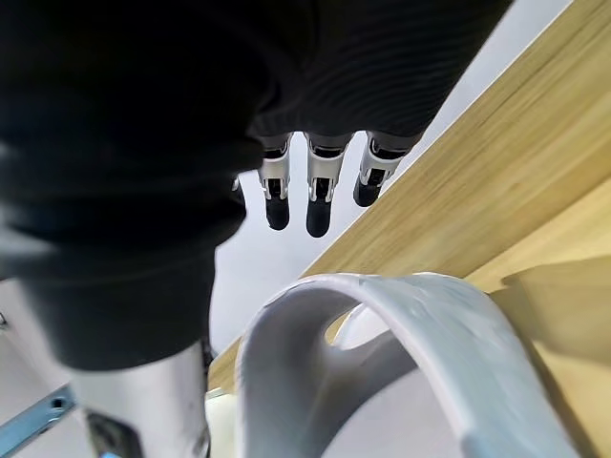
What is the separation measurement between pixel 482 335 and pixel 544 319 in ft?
0.070

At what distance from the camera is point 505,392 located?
0.272ft

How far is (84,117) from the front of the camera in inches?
1.45

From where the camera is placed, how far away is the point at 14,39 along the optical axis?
3.1cm

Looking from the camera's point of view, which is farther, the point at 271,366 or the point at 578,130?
the point at 271,366

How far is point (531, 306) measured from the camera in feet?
0.353

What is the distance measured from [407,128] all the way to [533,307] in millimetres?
86

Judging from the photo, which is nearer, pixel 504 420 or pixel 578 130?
pixel 504 420

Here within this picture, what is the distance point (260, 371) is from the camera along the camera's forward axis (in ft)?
0.455

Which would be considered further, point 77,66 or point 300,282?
point 300,282

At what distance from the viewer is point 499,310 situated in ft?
0.383

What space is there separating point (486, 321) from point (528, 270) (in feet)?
0.109

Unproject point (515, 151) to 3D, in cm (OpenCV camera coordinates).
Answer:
(8.9, -3.7, 11.6)

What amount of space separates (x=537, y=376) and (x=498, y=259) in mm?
57

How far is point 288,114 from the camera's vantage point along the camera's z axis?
0.216ft

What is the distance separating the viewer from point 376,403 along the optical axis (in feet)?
0.459

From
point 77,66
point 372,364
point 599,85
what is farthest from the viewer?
point 372,364

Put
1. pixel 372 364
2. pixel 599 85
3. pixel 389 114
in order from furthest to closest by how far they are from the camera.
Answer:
pixel 372 364 → pixel 599 85 → pixel 389 114

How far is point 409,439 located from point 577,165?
124mm

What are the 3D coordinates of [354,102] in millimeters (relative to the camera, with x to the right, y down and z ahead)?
(13, -31, 65)

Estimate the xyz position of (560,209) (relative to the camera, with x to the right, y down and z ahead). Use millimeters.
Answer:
(106, -13, 114)

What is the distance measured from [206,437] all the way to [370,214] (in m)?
0.123

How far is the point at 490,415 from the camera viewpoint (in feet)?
0.248
